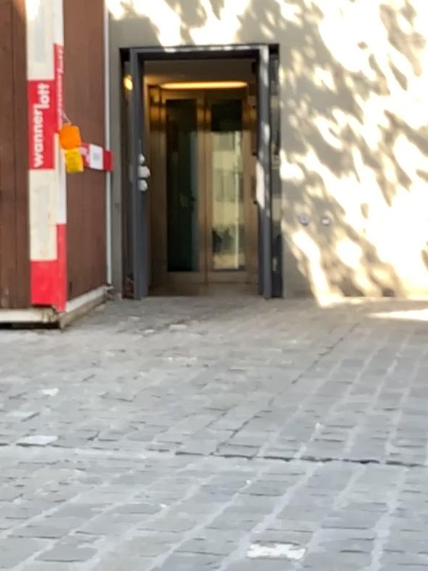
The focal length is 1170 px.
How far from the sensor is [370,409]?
3860 mm

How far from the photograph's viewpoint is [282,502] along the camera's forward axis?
247 cm

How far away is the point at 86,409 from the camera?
12.4ft

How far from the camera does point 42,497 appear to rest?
2503mm

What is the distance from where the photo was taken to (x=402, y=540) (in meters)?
2.12

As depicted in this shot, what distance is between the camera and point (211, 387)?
4.27m
